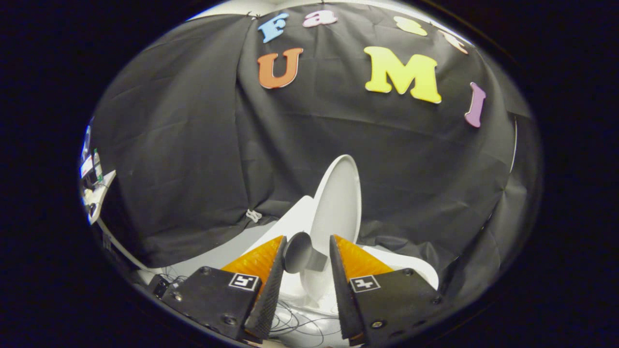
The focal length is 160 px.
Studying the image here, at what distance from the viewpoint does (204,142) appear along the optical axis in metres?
0.818

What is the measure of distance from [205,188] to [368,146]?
1.146 meters

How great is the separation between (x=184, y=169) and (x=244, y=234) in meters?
0.761

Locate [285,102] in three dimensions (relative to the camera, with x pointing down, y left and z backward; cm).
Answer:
(-56.4, 19.1, -91.1)

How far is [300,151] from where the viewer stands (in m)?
1.038

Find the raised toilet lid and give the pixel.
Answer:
(337, 198)

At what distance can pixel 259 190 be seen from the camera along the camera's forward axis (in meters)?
1.323

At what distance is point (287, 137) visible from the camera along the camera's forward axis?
3.381 feet

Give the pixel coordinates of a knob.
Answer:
[297, 252]

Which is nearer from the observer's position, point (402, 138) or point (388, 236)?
point (402, 138)

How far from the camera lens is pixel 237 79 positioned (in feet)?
2.671

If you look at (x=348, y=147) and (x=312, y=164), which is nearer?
(x=348, y=147)

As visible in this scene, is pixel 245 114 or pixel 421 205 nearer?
pixel 421 205

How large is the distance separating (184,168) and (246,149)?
20.72 inches

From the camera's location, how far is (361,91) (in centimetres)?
68.6

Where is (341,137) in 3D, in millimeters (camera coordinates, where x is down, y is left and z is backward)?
(-260, -159, -875)

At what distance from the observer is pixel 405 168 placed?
2.585 feet

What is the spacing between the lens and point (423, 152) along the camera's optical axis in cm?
69.5

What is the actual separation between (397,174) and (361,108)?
479 millimetres
